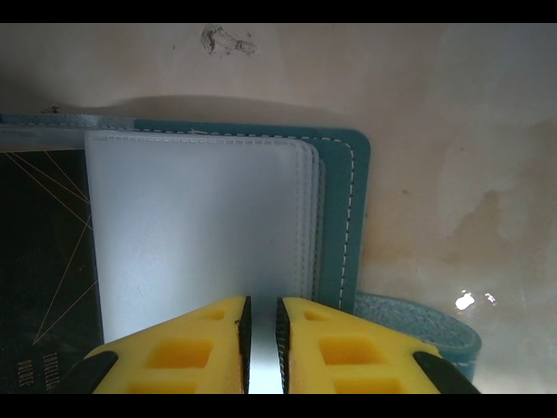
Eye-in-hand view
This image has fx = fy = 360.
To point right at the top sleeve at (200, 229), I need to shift 17 millimetres left and 21 millimetres up.
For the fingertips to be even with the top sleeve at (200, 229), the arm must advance 8 millimetres.
